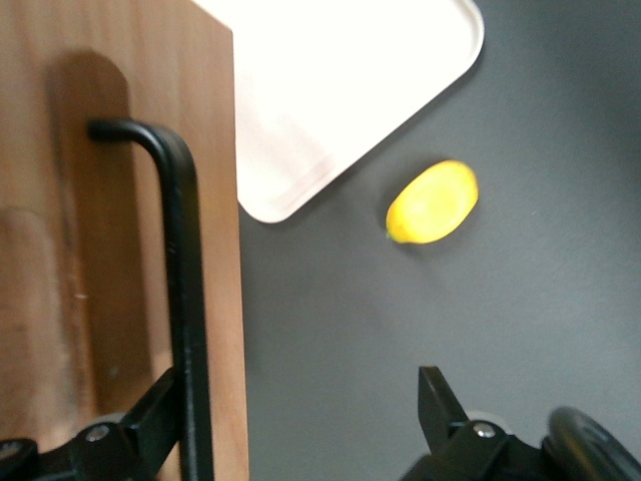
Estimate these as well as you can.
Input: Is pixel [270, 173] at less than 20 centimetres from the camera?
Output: No.
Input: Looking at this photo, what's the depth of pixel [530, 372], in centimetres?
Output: 35.7 centimetres.
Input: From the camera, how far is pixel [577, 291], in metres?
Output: 0.335 metres.
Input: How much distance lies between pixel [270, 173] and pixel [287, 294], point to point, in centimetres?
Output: 12.6 centimetres.
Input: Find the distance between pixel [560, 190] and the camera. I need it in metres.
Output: 0.325 metres.
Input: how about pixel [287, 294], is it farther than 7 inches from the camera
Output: Yes.
